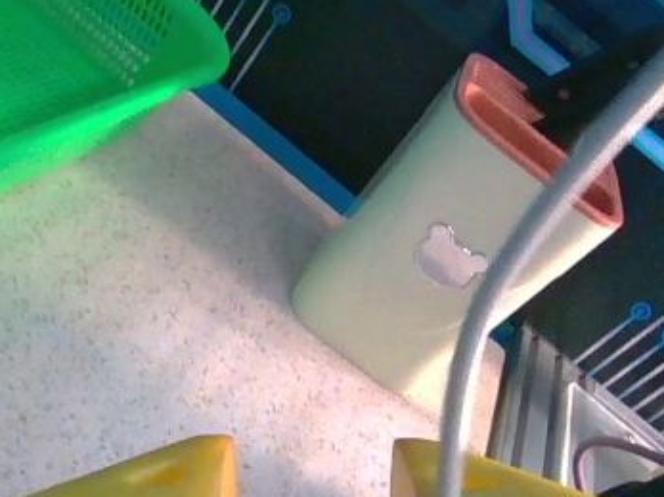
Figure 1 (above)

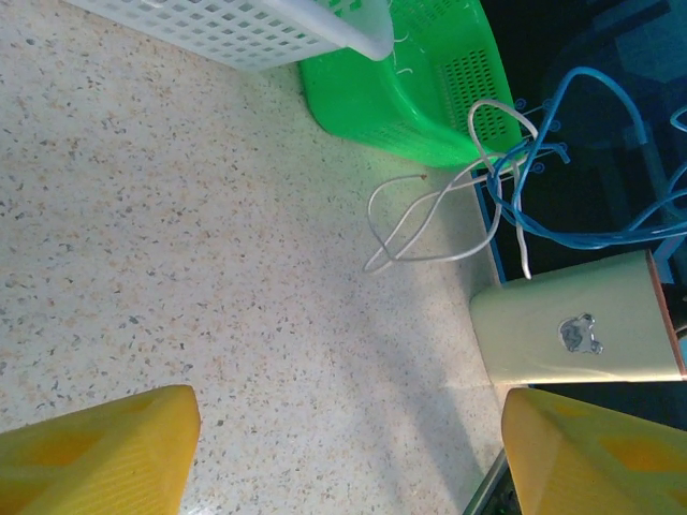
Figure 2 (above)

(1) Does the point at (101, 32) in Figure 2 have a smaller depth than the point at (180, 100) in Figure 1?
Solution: yes
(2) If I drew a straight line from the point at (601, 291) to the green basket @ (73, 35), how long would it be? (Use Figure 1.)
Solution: 52.1 cm
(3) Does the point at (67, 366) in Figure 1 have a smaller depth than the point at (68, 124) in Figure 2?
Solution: no
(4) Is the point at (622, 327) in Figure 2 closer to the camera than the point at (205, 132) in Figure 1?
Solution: yes
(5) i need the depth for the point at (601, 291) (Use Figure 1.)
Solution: 70.4 cm
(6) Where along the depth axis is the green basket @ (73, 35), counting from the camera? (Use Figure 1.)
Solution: 59.1 cm
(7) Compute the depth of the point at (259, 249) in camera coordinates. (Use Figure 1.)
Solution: 57.6 cm
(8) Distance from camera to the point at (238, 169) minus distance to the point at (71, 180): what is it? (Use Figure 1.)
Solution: 12.8 cm
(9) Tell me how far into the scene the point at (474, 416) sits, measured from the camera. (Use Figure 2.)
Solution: 47.9 cm
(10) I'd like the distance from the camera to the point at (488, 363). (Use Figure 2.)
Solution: 53.2 cm
